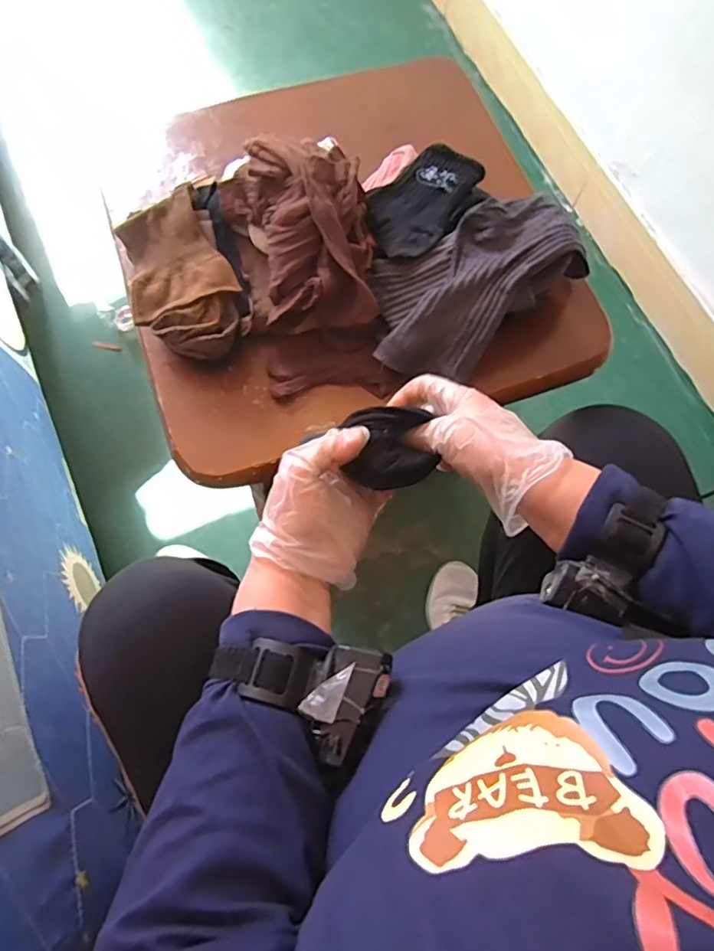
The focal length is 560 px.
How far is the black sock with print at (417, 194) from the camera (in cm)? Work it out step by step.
Edge pixels: (375, 248), (484, 167)
Real size ≈ 13.5 cm
Size in the image = √((484 - 375)² + (248 - 167)²) = 136 px
Distance from the camera = focal length · real size / size in the image = 560 · 13.5 / 136 = 55.6 cm
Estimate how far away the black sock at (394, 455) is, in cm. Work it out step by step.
Edge pixels: (343, 466), (437, 466)
Real size ≈ 7.3 cm
Size in the image = 437 - 343 = 94 px
Distance from the camera = focal length · real size / size in the image = 560 · 7.3 / 94 = 43.5 cm
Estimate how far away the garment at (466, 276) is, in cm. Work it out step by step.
Edge pixels: (373, 353), (580, 235)
Real size ≈ 22.4 cm
Size in the image = √((580 - 373)² + (353 - 235)²) = 238 px
Distance from the camera = focal length · real size / size in the image = 560 · 22.4 / 238 = 52.7 cm
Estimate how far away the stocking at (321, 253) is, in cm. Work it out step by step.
Edge pixels: (281, 140), (330, 385)
Real size ≈ 24.3 cm
Size in the image = √((330 - 281)² + (385 - 140)²) = 250 px
Distance from the camera = focal length · real size / size in the image = 560 · 24.3 / 250 = 54.4 cm
